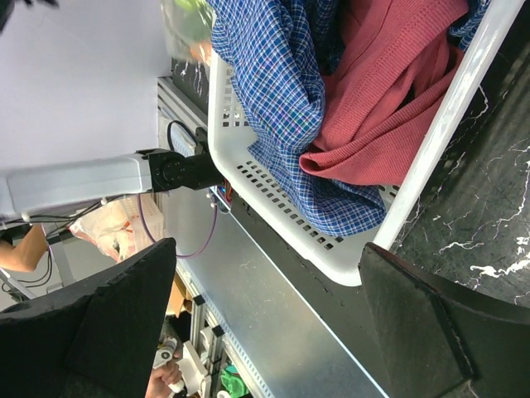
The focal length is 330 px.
> What's the forward offset of the white basket at pixel <335, 256> from the fingertips along the tool axis?
(A) 13.5 centimeters
(B) 7.4 centimeters
(C) 24.5 centimeters
B
> left or right for the white basket at pixel <335, 256>
(A) left
(B) right
B
